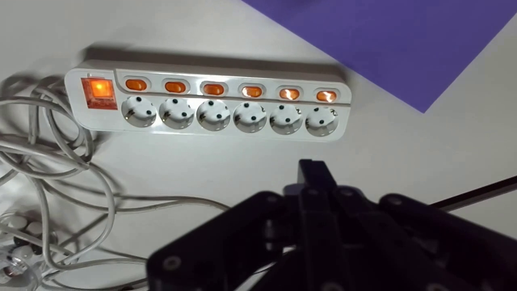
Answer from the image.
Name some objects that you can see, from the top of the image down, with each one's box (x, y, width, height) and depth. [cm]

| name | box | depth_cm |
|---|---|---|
| purple paper sheet | [243, 0, 274, 112] | 34.3 |
| white power strip | [65, 61, 286, 80] | 32.5 |
| white cable | [0, 83, 229, 197] | 40.5 |
| clear plastic object | [0, 245, 42, 46] | 44.8 |

